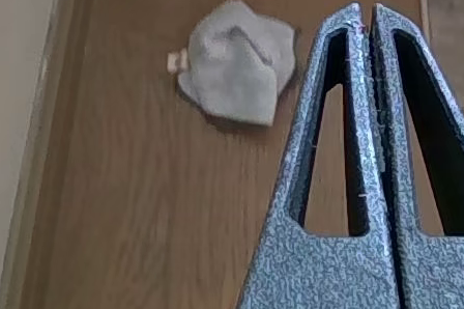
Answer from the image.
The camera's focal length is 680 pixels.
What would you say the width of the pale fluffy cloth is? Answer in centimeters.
11.5 cm
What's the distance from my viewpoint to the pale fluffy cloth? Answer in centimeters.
73.2 cm
